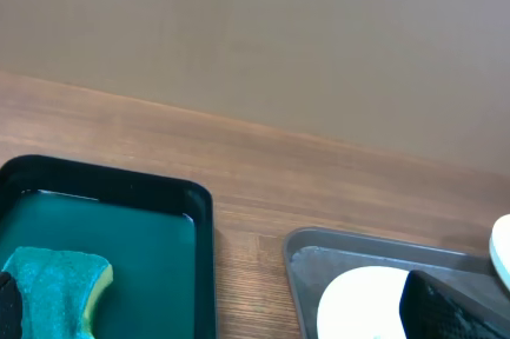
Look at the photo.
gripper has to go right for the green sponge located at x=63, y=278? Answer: no
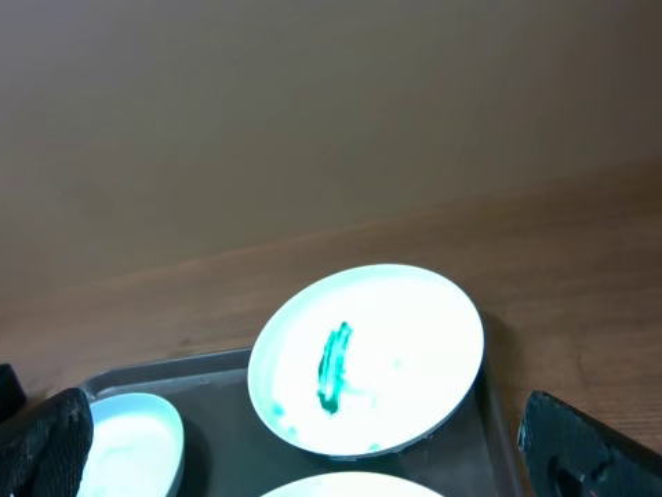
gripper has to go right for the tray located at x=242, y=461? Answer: no
